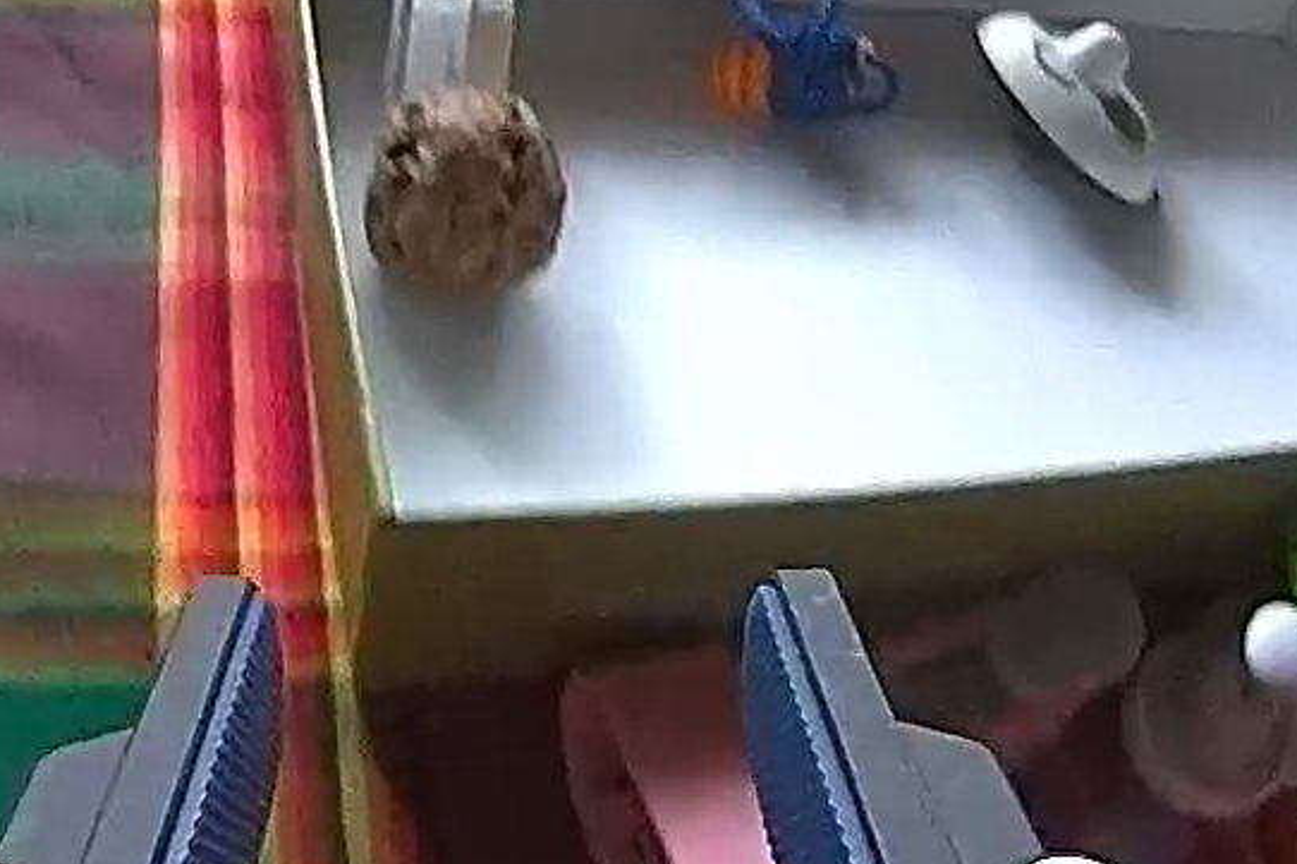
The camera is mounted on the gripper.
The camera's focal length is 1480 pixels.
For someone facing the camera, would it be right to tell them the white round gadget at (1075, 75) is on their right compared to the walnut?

No

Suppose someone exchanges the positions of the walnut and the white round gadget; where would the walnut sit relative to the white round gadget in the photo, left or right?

Right

